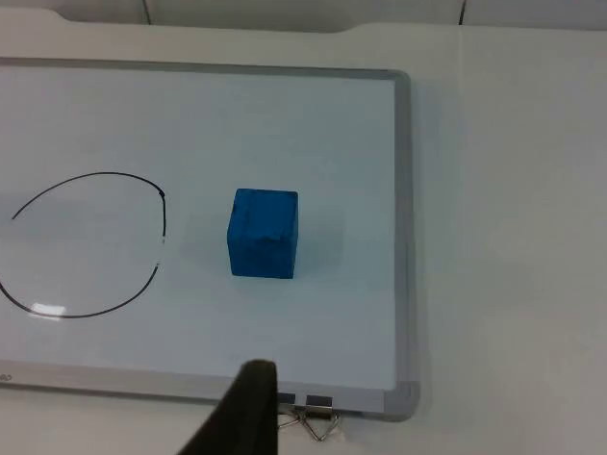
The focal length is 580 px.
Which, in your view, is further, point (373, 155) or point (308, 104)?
point (308, 104)

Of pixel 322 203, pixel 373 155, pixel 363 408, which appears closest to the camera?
pixel 363 408

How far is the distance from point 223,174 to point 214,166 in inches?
0.54

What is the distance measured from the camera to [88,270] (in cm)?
46.8

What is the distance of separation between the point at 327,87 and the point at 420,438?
1.214 feet

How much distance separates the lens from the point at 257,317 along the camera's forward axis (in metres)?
0.433

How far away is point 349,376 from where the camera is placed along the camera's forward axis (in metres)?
0.399

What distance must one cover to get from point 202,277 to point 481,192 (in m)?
0.251

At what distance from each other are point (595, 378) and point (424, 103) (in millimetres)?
313

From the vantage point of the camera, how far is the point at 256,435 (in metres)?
0.087

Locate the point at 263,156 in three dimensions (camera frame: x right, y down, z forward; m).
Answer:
(-0.038, -0.066, 0.547)

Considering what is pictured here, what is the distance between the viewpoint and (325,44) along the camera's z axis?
67.7cm

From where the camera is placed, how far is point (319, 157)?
1.783ft

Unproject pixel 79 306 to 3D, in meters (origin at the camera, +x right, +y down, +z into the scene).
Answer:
(-0.170, 0.060, 0.447)

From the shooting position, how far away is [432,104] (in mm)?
597

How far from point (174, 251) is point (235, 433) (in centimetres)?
40.2

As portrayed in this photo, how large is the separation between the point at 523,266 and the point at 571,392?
0.105 m

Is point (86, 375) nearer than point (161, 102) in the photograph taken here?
Yes

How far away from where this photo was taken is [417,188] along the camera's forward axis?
52.2cm

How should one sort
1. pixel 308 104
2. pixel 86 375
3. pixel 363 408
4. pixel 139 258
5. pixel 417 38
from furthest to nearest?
pixel 417 38 → pixel 308 104 → pixel 139 258 → pixel 86 375 → pixel 363 408

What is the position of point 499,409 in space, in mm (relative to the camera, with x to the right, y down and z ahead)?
(129, 120, 386)

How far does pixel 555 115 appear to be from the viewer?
57.7cm

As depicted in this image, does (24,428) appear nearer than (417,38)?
Yes
